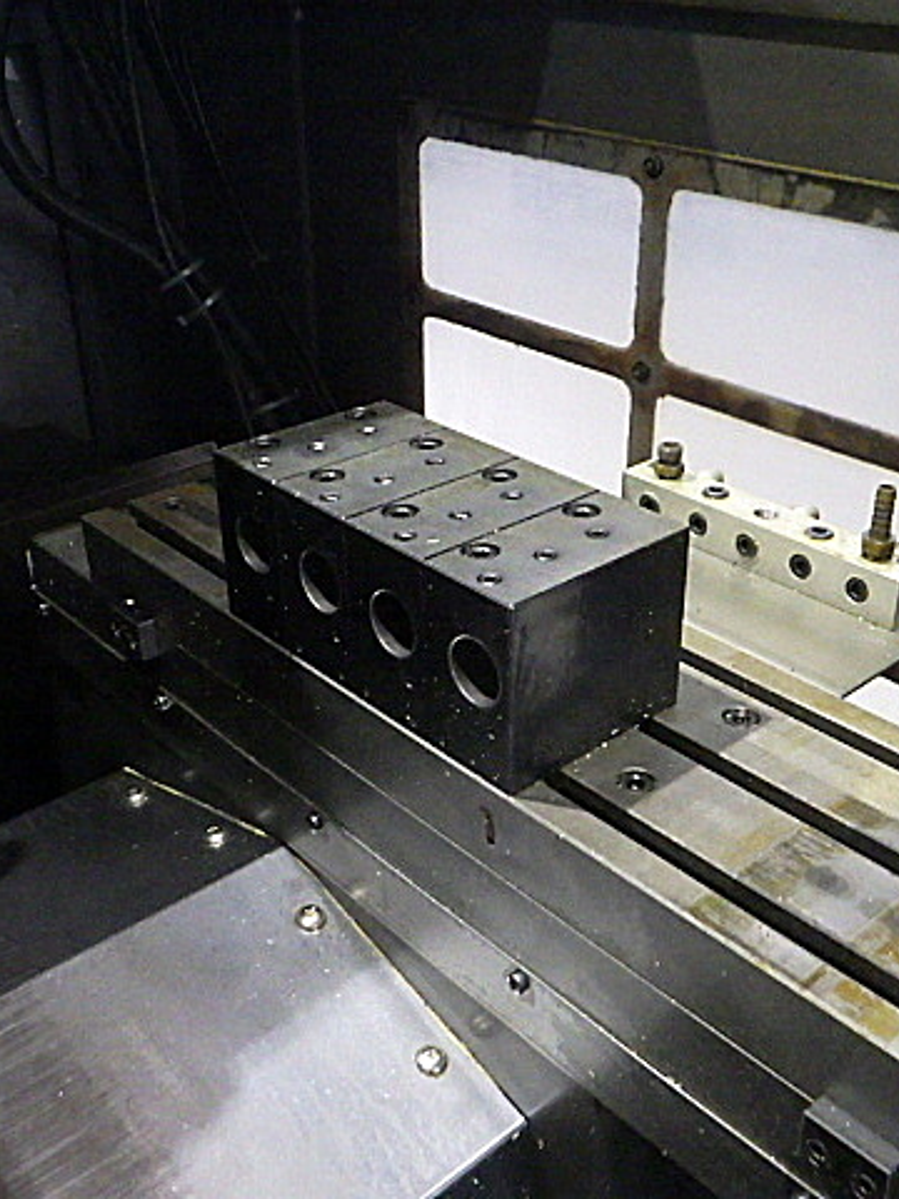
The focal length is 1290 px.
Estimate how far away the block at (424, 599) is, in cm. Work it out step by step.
Edge pixels: (216, 498), (678, 688)
True size ≈ 19.9 cm
Size in the image = √((678 − 216)² + (688 − 498)²) = 500 px
Depth = focal length × true size / size in the image = 1290 × 19.9 / 500 = 51.3 cm
